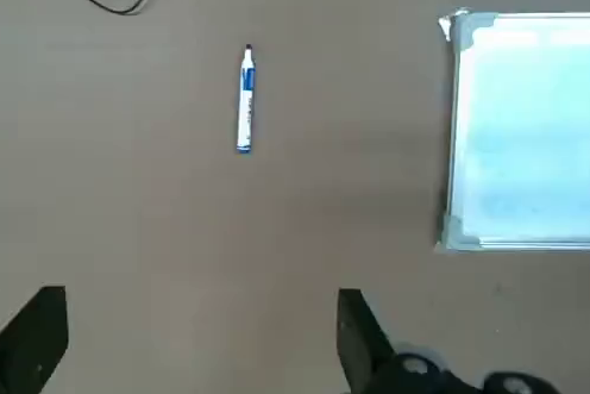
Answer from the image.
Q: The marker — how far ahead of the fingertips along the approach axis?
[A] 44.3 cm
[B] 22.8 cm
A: [A]
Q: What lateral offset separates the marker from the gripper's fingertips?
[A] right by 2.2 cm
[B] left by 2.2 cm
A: [A]
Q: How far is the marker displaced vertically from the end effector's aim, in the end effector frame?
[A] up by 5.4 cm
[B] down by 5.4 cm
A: [A]
